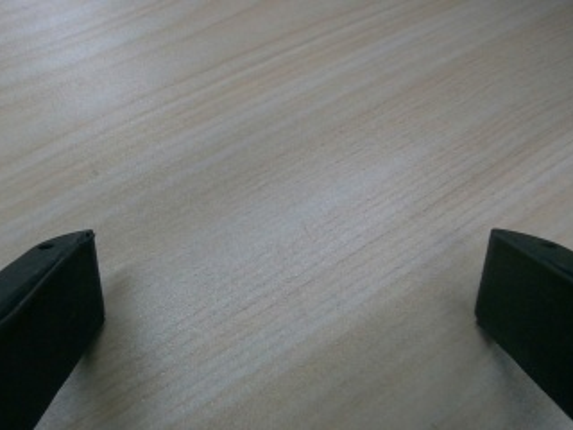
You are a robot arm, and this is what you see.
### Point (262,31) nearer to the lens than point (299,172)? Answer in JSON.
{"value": false}

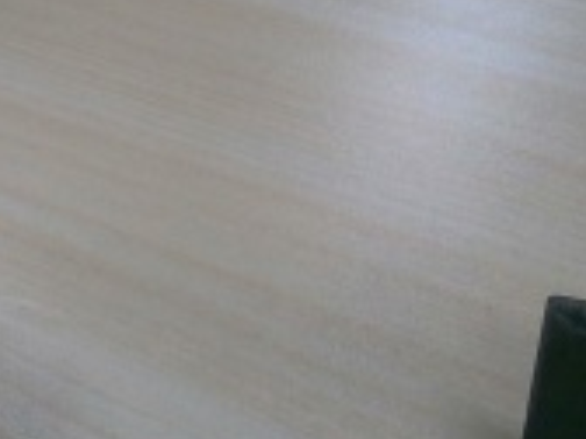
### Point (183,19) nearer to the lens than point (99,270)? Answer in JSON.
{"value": false}

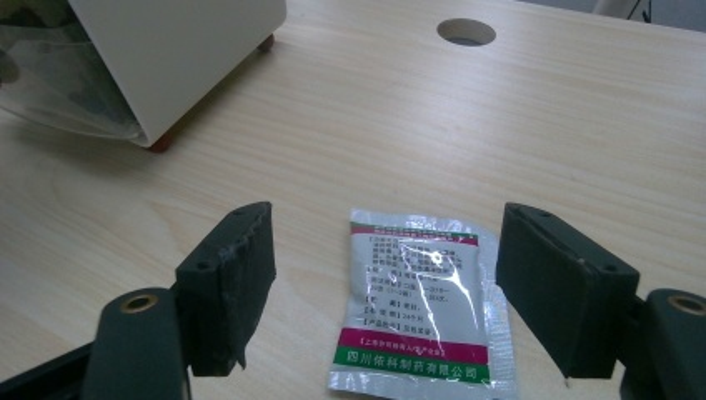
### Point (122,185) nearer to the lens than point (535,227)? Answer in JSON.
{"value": false}

